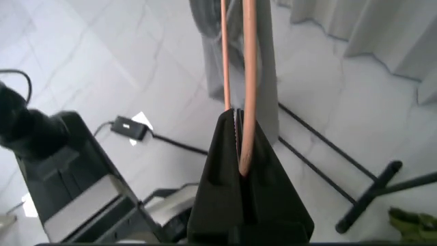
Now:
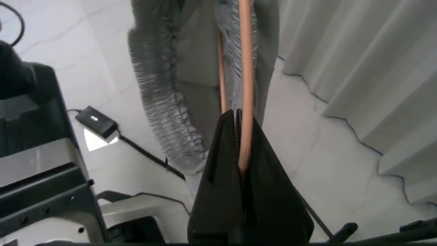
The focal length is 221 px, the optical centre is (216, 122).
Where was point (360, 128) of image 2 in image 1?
[389, 60]
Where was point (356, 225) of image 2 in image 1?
[400, 163]
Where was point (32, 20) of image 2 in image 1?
[40, 50]
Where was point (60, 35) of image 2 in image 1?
[71, 56]
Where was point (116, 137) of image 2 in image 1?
[150, 137]
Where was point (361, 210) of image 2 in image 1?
[404, 145]
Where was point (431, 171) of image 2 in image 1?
out of view
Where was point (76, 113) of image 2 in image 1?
[110, 125]
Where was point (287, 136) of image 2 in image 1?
[310, 90]
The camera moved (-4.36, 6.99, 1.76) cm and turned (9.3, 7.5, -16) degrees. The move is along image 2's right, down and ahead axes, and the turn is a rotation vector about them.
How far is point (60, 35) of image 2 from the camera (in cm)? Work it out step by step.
In image 1: (71, 56)
Lens distortion: small
Without the rotation = (71, 56) rotated by (-9.3, -7.5, 16) degrees = (56, 46)
Disparity in y = 46 − 35 = 11 px
Pixels from centre = 46 − 122 = -76 px
Depth = (focal length × move down − pixels from centre × move ahead) / disparity = (221 × 6.99 − (-76) × 1.76) / 11 = (1544.79 − (-133.76)) / 11 = 1678.55 / 11 = 152.6 cm
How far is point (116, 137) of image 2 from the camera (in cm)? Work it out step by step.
In image 1: (150, 137)
Lens distortion: small
Without the rotation = (150, 137) rotated by (-9.3, -7.5, 16) degrees = (109, 150)
Disparity in y = 150 − 137 = 13 px
Pixels from centre = 150 − 122 = 28 px
Depth = (focal length × move down − pixels from centre × move ahead) / disparity = (221 × 6.99 − 28 × 1.76) / 13 = (1544.79 − 49.28) / 13 = 1495.51 / 13 = 115.0 cm
